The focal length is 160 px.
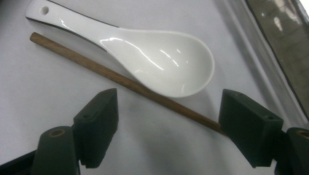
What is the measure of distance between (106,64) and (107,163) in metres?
0.070

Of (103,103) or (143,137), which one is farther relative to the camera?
(143,137)

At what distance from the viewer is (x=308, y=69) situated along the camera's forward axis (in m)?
0.100

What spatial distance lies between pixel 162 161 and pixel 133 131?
1.16 inches

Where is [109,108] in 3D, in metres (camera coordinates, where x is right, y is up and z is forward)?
(-0.022, -0.011, 0.079)

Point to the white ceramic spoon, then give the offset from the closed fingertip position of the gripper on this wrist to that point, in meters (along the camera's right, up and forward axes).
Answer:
(146,58), offset (-0.014, 0.026, -0.006)

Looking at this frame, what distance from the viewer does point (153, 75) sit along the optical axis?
0.103 m

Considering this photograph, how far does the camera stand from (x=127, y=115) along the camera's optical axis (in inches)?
4.50

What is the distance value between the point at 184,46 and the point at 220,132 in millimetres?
67

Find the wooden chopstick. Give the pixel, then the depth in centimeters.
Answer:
(120, 80), 11.1 centimeters

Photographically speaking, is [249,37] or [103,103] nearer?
[103,103]

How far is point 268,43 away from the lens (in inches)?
4.68

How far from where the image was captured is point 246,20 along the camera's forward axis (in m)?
0.122

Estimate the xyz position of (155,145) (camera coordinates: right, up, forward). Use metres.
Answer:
(0.001, -0.041, 0.114)

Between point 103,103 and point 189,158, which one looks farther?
point 189,158

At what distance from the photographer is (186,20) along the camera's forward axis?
121mm

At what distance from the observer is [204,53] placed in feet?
0.321

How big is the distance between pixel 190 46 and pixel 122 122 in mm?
70

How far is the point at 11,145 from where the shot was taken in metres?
0.110
